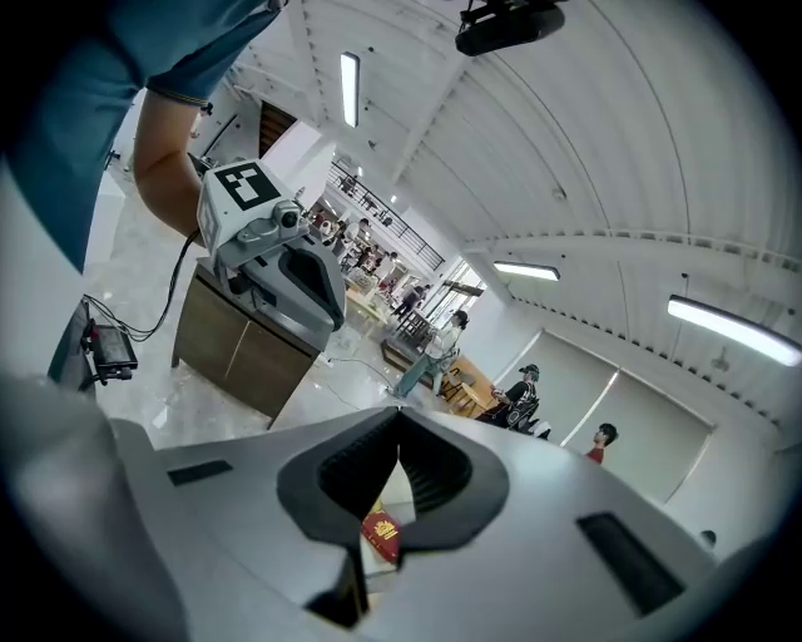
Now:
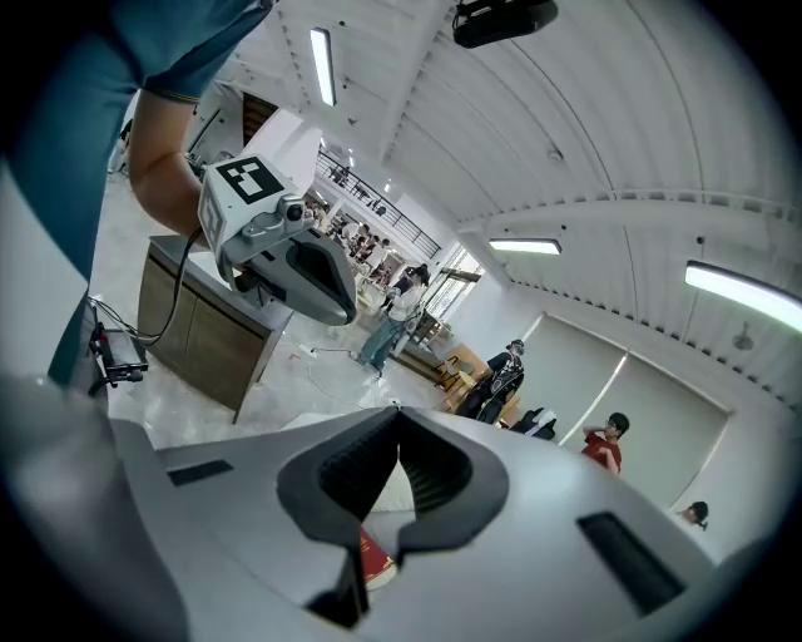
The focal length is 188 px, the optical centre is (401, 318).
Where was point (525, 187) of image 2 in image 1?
[530, 218]
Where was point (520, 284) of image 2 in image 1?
[521, 301]
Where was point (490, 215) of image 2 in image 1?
[496, 238]
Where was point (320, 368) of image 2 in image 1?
[337, 377]
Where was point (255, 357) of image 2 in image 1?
[301, 373]
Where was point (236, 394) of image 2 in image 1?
[275, 403]
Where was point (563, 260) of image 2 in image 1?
[561, 284]
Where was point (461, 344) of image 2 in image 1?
[463, 356]
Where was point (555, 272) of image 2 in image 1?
[554, 294]
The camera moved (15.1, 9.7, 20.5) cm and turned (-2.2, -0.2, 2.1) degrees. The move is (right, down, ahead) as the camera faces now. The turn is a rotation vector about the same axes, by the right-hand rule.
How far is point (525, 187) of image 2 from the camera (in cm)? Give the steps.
In image 1: (530, 218)
Lens distortion: too large to triangulate
Estimated depth ≈ 157.0 cm
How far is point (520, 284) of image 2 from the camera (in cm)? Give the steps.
In image 1: (521, 301)
Lens distortion: too large to triangulate
Estimated depth ≈ 381.2 cm
